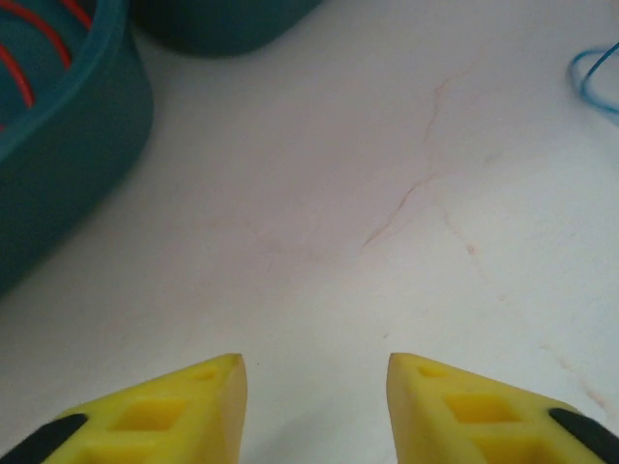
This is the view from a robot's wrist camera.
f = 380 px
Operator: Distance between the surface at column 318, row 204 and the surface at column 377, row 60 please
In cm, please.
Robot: 7.7 cm
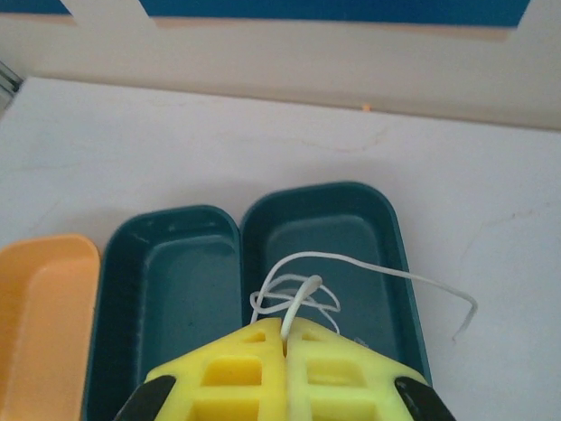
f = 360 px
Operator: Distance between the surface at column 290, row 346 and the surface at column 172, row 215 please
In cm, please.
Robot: 35.4 cm
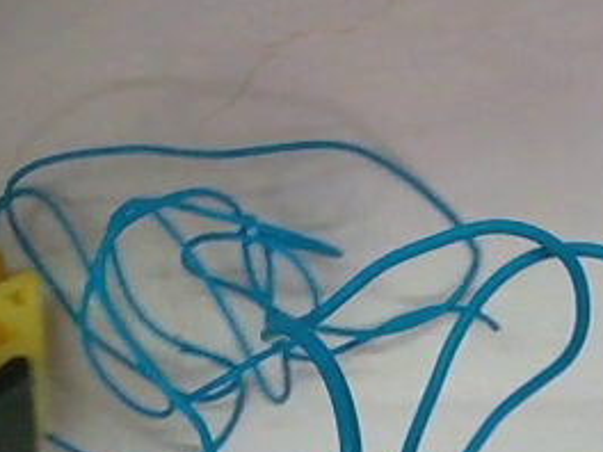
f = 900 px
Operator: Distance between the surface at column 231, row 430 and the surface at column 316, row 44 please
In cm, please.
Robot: 10.0 cm
